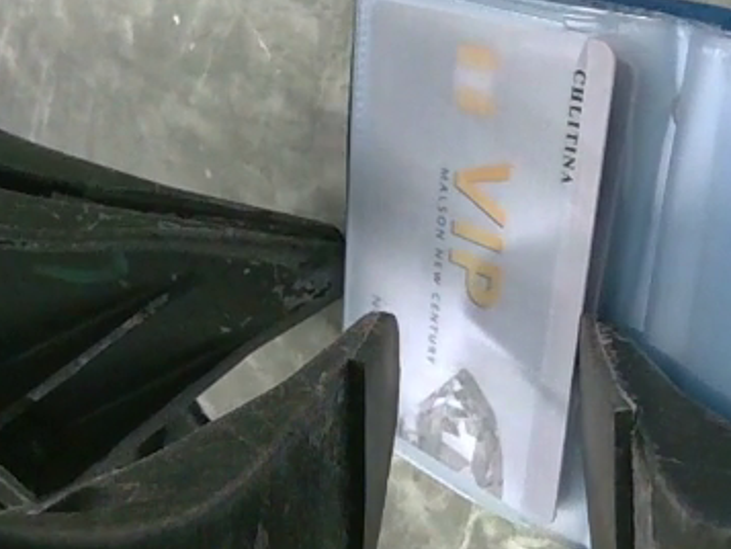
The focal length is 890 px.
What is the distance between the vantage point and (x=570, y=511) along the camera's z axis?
15.8cm

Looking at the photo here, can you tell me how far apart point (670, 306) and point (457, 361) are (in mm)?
52

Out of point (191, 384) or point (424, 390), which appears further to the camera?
point (191, 384)

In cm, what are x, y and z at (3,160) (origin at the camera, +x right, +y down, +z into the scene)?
(-6.7, -2.2, 18.1)

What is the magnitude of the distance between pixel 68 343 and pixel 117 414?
0.066 feet

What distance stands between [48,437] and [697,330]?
13.5 centimetres

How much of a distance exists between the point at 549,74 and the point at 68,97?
0.253 m

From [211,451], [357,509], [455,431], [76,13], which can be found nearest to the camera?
[211,451]

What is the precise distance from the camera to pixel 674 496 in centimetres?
7.0

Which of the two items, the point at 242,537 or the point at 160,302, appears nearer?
the point at 242,537

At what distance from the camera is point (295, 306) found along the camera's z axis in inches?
7.99

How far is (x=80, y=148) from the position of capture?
1.133 feet

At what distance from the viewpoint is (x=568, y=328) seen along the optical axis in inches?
5.64

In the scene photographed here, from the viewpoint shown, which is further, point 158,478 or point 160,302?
point 160,302

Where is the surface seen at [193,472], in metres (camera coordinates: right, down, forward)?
(-0.015, 0.018, 0.087)

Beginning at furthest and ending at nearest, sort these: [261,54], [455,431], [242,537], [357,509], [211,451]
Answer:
[261,54] > [455,431] > [357,509] > [211,451] > [242,537]

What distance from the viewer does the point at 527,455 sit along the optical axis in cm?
15.8

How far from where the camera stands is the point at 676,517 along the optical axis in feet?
0.213

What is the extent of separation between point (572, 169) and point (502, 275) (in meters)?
0.025

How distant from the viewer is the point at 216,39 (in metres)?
0.247

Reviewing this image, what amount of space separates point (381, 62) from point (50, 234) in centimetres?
6.7

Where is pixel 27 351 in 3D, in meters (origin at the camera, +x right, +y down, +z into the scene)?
(-0.064, 0.015, 0.187)

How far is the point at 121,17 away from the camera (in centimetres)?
29.5
